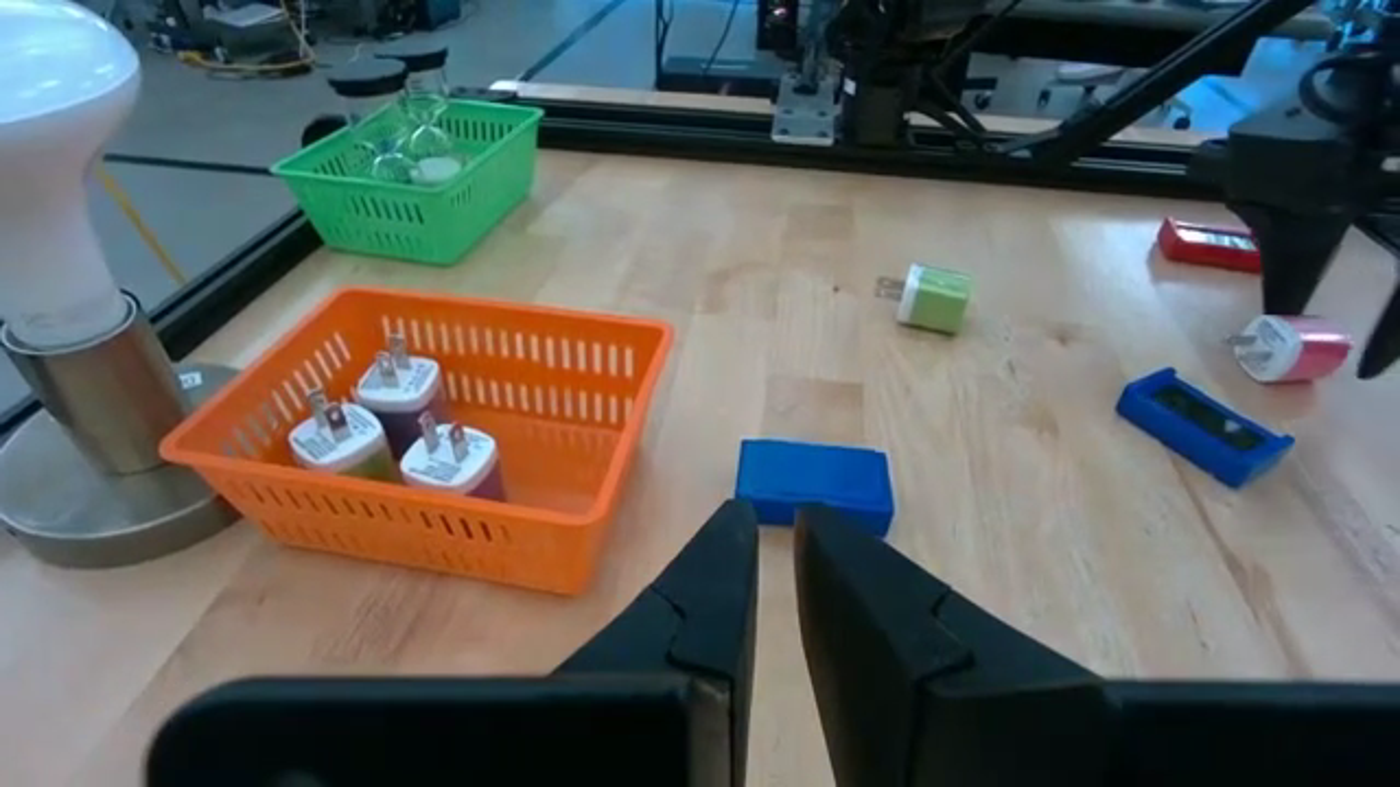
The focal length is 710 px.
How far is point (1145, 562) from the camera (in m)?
0.273
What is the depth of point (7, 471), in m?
0.264
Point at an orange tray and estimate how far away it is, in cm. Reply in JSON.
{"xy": [552, 370], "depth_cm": 30.9}
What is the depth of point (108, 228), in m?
2.172
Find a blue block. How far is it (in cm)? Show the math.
Pixel: (795, 473)
Opposite edges: (738, 477), (890, 494)
Apparent size = sqrt((890 - 738)^2 + (494 - 477)^2) = 153 px
Physical size ≈ 6.0 cm
Distance from the camera = focal length * physical size / apparent size = 710 * 6.0 / 153 = 27.8 cm
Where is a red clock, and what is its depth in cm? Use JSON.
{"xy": [1197, 243], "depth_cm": 45.9}
